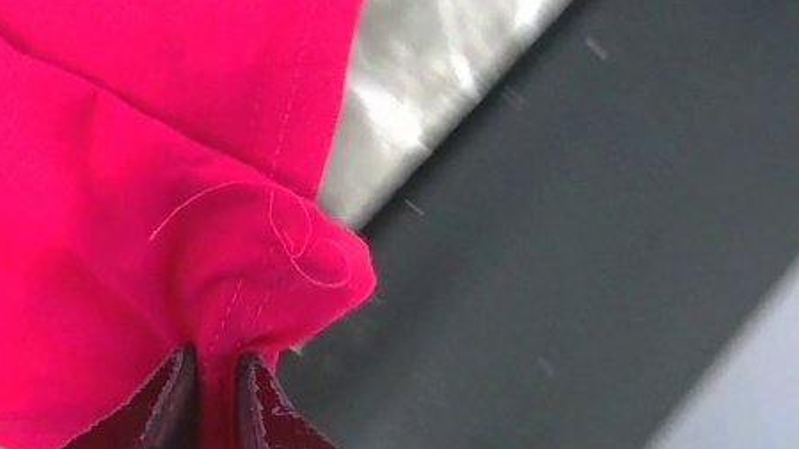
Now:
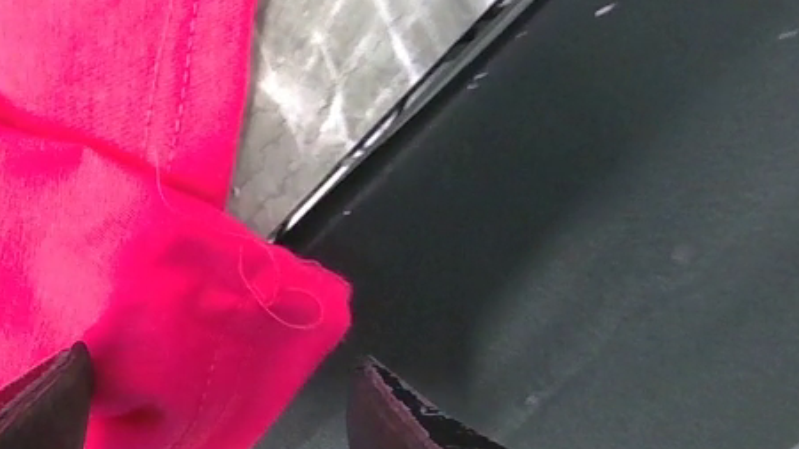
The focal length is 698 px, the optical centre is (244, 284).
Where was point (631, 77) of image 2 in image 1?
[612, 97]
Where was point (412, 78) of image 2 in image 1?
[468, 91]
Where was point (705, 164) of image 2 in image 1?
[655, 165]
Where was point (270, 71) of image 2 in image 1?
[362, 77]
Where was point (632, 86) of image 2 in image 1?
[613, 104]
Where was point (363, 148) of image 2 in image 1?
[430, 149]
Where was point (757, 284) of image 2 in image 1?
[683, 258]
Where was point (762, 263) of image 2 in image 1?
[686, 241]
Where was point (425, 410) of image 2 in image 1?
on the gripper
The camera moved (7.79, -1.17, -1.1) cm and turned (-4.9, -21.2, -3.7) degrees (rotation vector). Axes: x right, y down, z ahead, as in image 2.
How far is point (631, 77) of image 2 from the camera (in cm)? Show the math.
Same point in image 1: (612, 97)
Lens distortion: small
Without the rotation = (612, 97) rotated by (4.9, 21.2, 3.7) degrees = (1091, -6)
Shift in x = 1091 − 631 = 460 px
Pixels from centre = 1091 − 244 = 847 px
Depth = (focal length × move right − pixels from centre × move ahead) ÷ shift = (698 × 7.79 − 847 × (-1.1)) ÷ 460 = (5437.42 − (-931.7)) ÷ 460 = 6369.12 ÷ 460 = 13.8 cm
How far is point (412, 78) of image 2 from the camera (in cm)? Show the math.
Same point in image 1: (468, 91)
Lens distortion: small
Without the rotation = (468, 91) rotated by (4.9, 21.2, 3.7) degrees = (843, -1)
Shift in x = 843 − 412 = 431 px
Pixels from centre = 843 − 244 = 599 px
Depth = (focal length × move right − pixels from centre × move ahead) ÷ shift = (698 × 7.79 − 599 × (-1.1)) ÷ 431 = (5437.42 − (-658.9)) ÷ 431 = 6096.32 ÷ 431 = 14.1 cm
